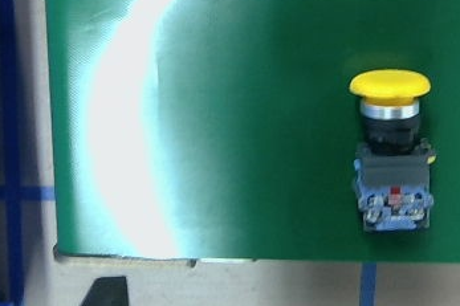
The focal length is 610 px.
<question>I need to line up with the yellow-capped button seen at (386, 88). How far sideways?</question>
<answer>4.4 cm to the right</answer>
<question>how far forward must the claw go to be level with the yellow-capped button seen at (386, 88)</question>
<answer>15.8 cm</answer>
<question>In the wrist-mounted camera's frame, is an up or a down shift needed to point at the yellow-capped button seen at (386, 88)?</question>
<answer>up</answer>
